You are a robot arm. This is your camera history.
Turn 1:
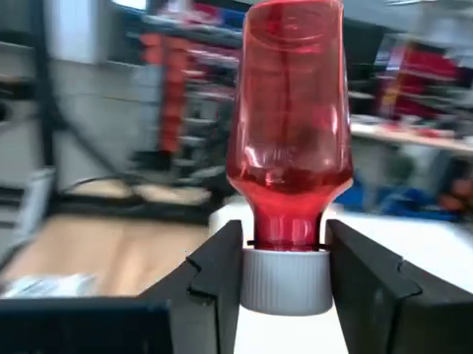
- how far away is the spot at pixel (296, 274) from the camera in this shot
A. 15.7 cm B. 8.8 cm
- B.
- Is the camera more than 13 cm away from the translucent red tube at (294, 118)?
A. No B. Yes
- A.
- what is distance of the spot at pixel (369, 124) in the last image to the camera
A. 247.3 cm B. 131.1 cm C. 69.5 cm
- A.
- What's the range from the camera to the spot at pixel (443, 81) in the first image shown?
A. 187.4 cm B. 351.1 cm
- B.
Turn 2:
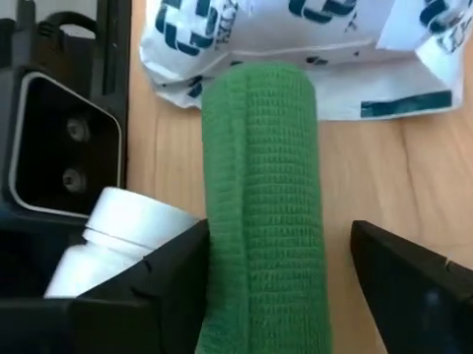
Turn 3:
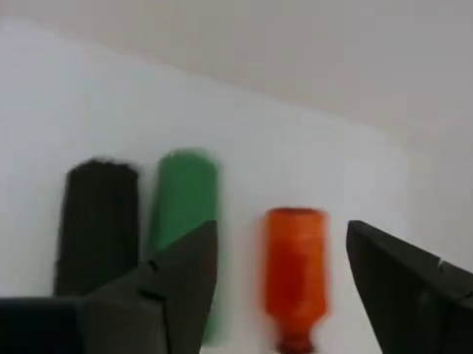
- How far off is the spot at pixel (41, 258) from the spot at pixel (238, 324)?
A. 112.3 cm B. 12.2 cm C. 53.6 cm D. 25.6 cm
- B.
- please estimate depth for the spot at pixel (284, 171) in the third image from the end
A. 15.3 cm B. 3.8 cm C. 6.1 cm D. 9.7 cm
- D.
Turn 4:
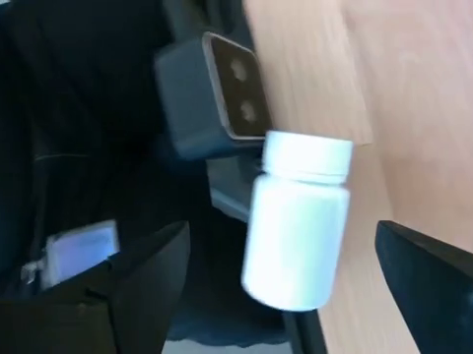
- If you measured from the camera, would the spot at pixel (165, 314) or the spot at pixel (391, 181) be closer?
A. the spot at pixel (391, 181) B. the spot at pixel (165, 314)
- B.
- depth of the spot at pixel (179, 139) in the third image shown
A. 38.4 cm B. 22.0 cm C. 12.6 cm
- B.
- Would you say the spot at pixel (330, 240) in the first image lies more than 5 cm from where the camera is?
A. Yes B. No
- A.
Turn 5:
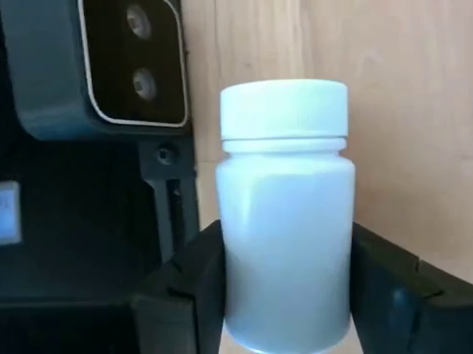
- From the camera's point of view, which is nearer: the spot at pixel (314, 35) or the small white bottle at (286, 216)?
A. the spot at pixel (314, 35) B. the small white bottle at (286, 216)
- B.
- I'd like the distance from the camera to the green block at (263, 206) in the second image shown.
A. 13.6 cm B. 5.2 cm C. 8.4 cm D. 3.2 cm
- C.
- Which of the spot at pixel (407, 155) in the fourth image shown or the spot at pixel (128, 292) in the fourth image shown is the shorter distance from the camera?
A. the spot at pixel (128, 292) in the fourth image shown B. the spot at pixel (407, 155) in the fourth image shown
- A.
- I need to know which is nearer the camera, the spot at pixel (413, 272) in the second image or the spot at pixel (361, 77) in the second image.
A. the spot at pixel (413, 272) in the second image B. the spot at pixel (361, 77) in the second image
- A.
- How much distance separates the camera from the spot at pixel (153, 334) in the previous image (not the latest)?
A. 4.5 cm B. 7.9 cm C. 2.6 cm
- B.
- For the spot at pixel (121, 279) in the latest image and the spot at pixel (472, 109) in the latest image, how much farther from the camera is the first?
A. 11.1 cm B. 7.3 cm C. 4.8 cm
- C.
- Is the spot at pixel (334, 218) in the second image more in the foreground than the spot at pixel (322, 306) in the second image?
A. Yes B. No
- B.
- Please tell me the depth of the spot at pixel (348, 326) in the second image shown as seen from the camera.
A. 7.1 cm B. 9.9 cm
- B.
